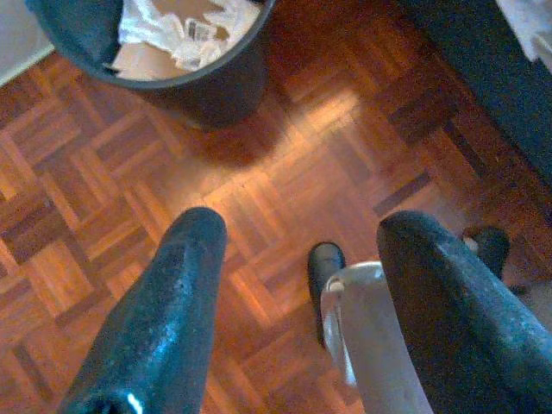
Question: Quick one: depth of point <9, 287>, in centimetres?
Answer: 65.2 cm

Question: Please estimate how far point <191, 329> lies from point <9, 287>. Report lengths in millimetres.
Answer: 776 mm

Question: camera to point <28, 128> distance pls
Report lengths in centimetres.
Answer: 66.9 cm

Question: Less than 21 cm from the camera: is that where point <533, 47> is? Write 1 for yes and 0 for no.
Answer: 0

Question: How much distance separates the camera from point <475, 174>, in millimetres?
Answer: 632 mm

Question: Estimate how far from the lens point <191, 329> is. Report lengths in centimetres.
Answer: 6.4 cm

